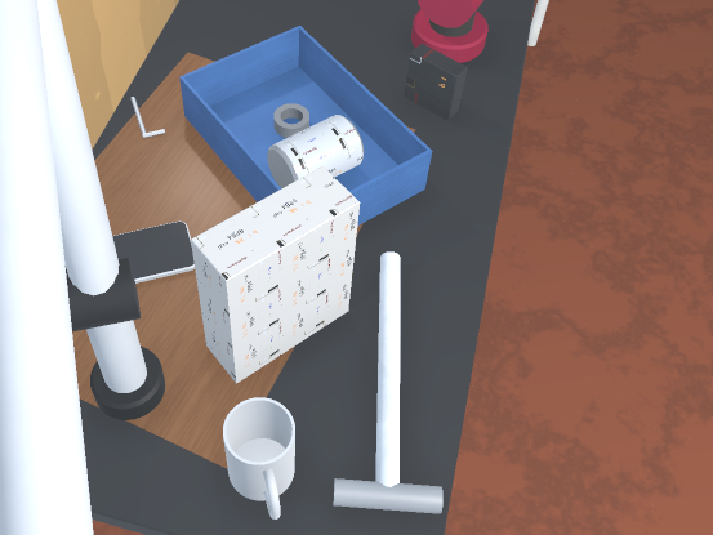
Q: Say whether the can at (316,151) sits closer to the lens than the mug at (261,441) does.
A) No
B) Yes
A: A
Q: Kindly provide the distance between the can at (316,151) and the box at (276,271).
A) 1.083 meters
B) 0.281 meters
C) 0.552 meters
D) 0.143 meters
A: B
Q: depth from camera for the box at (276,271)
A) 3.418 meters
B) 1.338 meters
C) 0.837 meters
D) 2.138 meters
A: C
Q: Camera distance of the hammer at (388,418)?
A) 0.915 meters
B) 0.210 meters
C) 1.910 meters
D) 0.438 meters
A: A
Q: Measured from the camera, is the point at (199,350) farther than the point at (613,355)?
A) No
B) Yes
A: A
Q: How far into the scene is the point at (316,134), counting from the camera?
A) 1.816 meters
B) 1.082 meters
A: B
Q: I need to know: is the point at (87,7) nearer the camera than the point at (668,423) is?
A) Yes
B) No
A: A
